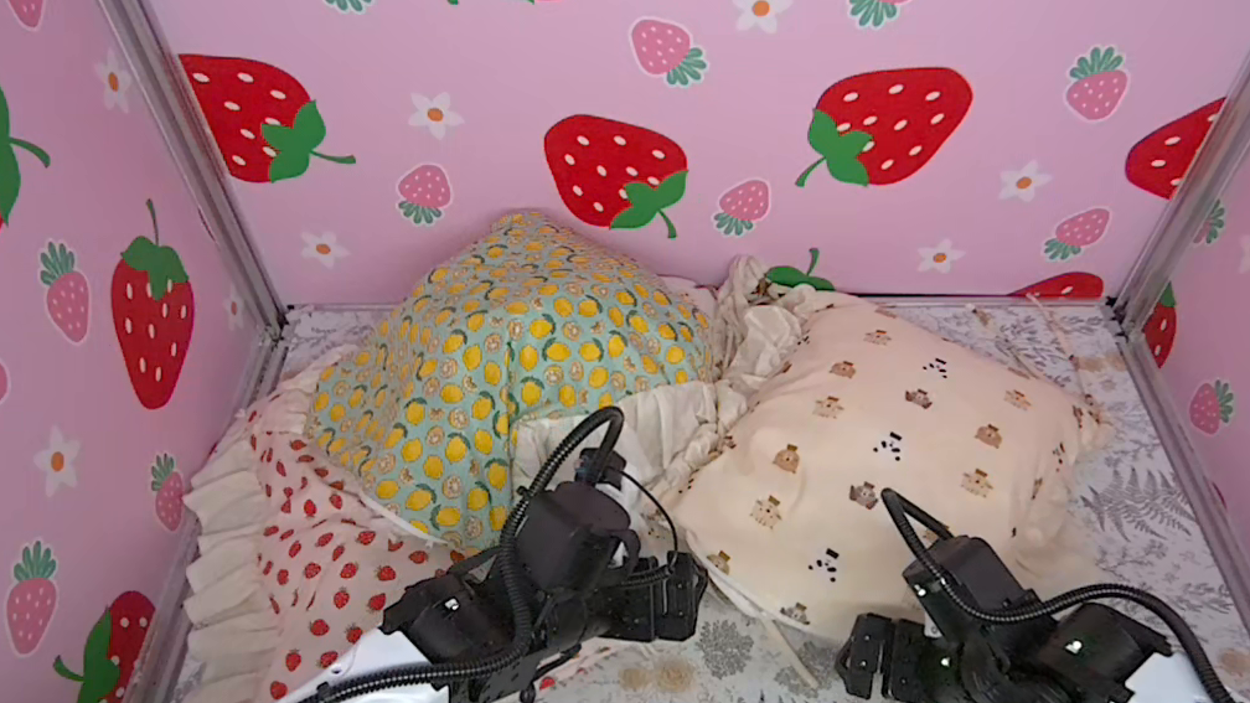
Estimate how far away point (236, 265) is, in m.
1.177
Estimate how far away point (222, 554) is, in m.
0.978
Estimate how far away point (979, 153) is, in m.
1.102
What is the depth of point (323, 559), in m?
0.908
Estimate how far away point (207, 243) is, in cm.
113.8
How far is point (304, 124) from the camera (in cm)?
105.9
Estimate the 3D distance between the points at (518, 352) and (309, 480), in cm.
29.1
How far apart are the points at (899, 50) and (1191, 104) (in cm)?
36.1
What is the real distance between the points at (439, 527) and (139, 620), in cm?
41.7
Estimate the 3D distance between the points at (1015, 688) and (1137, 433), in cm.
65.2
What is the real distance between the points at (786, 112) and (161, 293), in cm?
74.7
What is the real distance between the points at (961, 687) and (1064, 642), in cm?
11.9
